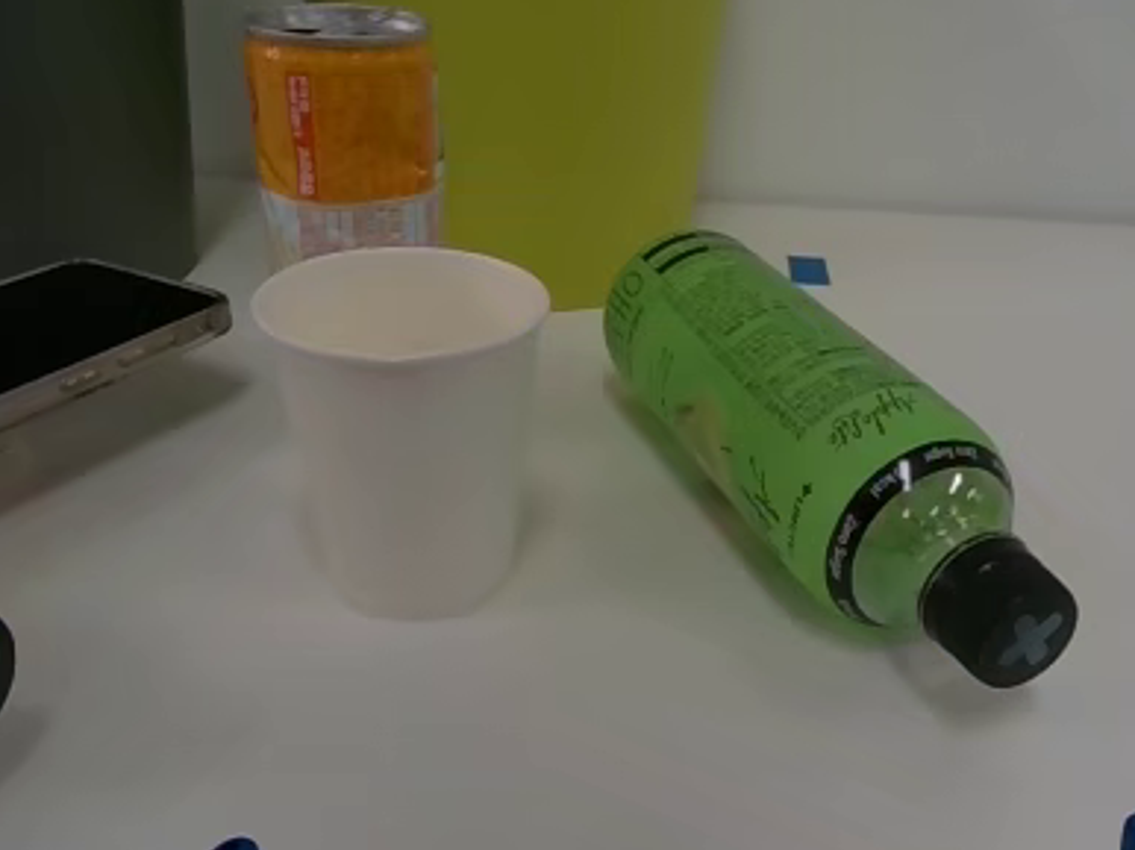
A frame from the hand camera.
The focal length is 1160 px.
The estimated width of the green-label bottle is 6.2 cm.
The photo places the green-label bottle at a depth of 29.6 cm.
